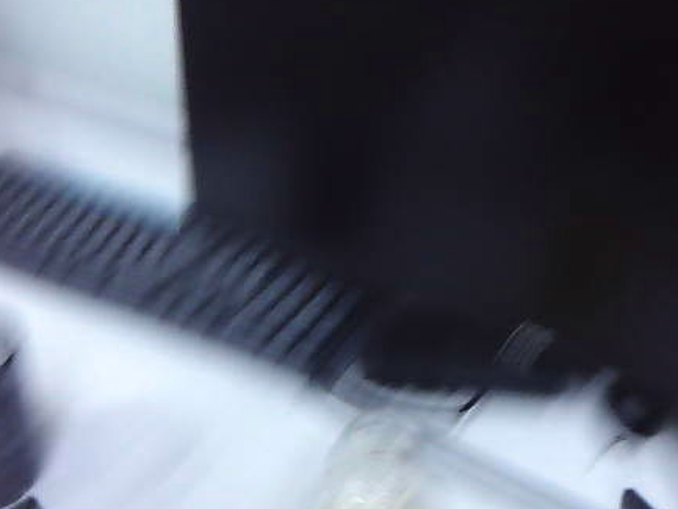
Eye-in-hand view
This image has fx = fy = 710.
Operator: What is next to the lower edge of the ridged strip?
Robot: A pale, whitish surface
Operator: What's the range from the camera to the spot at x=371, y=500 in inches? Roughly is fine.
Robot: 18 inches
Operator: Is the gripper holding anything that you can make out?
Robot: The photo is too blurred to tell whether the gripper is holding anything.
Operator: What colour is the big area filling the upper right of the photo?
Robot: It is black or very dark.
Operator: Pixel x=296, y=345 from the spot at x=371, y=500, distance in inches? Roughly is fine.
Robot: 5 inches
